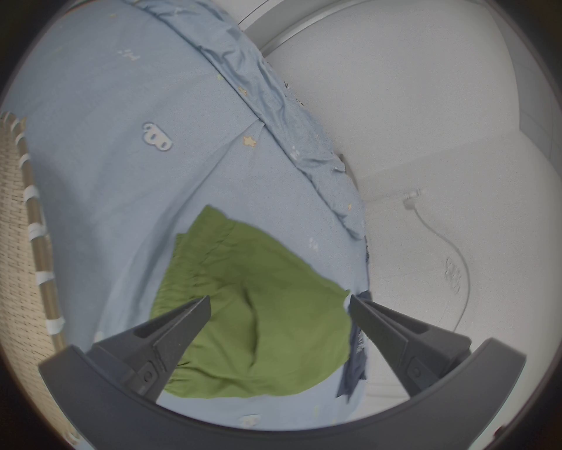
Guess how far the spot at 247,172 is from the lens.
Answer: 27.7 cm
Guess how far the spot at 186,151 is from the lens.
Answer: 18.4 cm
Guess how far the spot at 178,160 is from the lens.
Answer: 17.3 cm
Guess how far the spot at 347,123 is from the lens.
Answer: 114.3 cm
